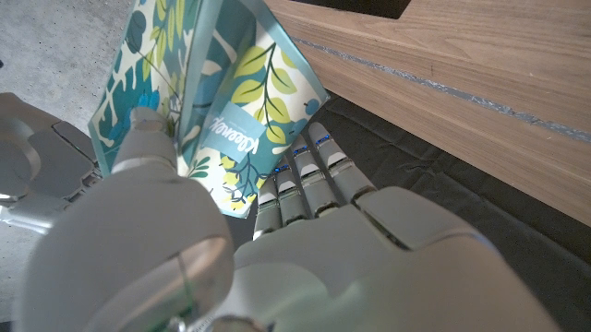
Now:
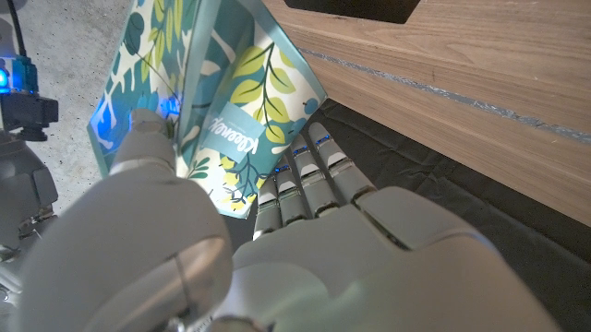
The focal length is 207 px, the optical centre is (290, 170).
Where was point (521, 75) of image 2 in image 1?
[517, 71]
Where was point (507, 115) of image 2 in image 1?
[503, 111]
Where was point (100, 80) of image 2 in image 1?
[102, 70]
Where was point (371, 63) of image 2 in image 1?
[371, 56]
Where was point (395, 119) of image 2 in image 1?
[395, 113]
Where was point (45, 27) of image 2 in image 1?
[47, 15]
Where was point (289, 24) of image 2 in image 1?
[290, 15]
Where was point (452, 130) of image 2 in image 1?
[451, 125]
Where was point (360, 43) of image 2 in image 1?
[360, 36]
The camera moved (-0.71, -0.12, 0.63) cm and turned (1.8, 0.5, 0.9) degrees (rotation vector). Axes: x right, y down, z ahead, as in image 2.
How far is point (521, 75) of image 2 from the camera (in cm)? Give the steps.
Match in image 1: (517, 71)
Lens distortion: small, but non-square pixels can throw off triangulation
Depth by eye ≈ 22.7 cm
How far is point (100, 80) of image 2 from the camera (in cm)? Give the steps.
Match in image 1: (102, 70)
Lens distortion: small, but non-square pixels can throw off triangulation
Depth by eye ≈ 67.6 cm
